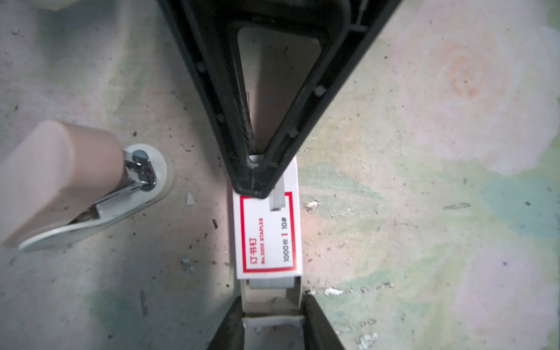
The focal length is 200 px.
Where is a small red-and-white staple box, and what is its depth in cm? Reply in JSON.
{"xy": [266, 233], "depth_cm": 8.9}
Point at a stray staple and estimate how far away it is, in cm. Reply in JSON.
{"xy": [456, 206], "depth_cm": 9.7}
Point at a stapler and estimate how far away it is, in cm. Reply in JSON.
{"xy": [76, 187], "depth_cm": 6.2}
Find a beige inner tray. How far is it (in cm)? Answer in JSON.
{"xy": [273, 302], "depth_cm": 9.5}
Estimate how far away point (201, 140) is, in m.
0.10
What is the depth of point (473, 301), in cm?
9.5
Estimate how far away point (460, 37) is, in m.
0.10
